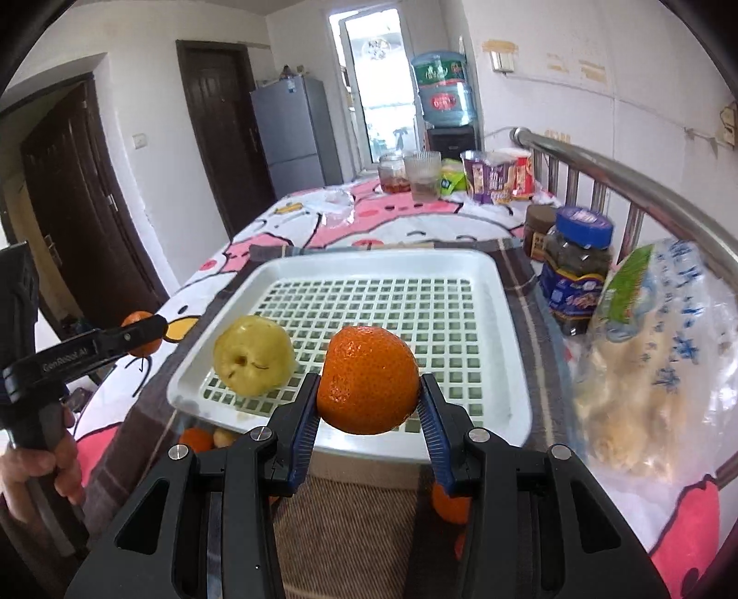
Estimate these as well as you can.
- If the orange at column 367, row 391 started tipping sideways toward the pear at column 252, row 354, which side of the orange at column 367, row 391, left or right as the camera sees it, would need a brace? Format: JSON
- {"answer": "left"}
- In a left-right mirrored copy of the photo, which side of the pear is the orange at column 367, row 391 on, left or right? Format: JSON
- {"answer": "left"}
